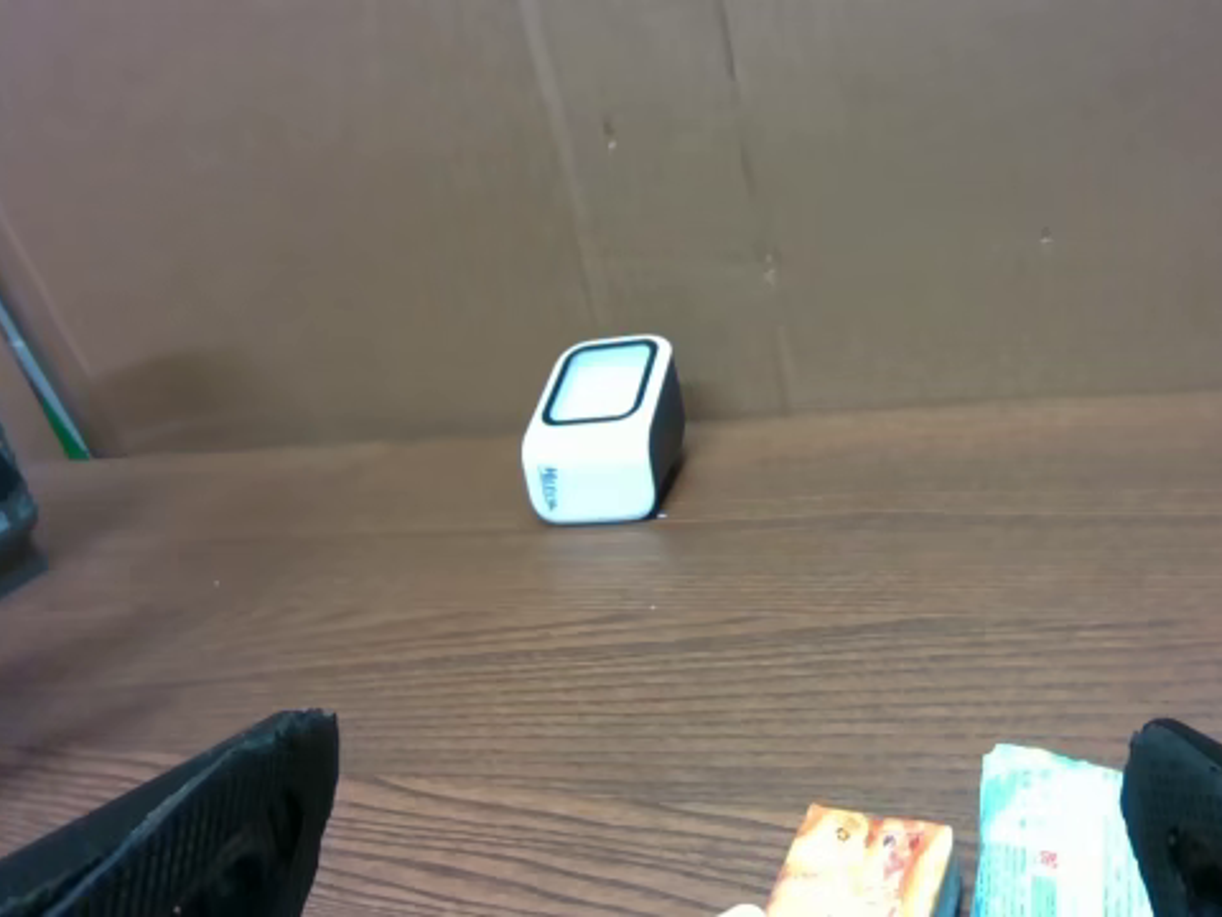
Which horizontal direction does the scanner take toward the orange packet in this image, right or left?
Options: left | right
right
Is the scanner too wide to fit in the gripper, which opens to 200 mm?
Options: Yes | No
No
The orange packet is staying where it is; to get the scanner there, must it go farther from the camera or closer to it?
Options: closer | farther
closer
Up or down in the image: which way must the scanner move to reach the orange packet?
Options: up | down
down
